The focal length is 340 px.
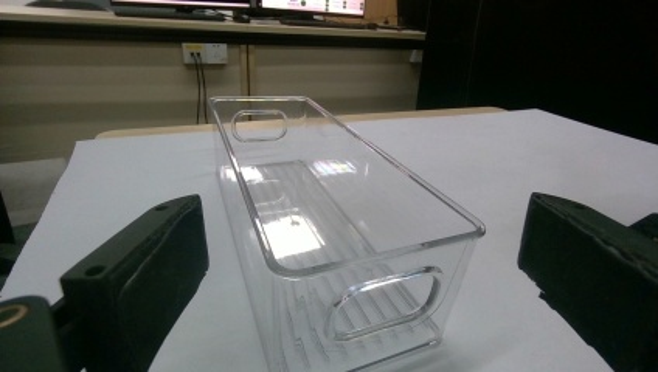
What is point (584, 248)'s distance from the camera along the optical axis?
6.9 cm

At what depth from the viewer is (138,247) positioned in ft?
0.223

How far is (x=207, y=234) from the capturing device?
0.260m

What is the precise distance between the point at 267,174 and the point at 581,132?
54.2 cm

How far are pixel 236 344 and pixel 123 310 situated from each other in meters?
0.133

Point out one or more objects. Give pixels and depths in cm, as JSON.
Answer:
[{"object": "bin", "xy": [334, 233], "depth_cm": 26.3}]

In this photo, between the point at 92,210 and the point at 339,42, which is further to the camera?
the point at 339,42

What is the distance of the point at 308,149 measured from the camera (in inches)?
13.90

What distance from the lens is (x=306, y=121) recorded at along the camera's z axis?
343mm

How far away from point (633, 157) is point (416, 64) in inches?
62.85

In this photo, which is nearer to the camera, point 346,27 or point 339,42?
point 339,42

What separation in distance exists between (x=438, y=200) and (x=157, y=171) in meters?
0.290

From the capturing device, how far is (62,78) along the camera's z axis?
1.190 m

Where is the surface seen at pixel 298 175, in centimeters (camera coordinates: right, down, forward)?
(-3.1, -1.0, 34.4)

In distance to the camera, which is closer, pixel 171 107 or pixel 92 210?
pixel 92 210

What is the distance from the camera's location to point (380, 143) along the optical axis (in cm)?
45.9

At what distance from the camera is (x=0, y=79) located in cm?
111.8

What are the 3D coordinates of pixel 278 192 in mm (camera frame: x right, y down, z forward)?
(-47, 6, 313)
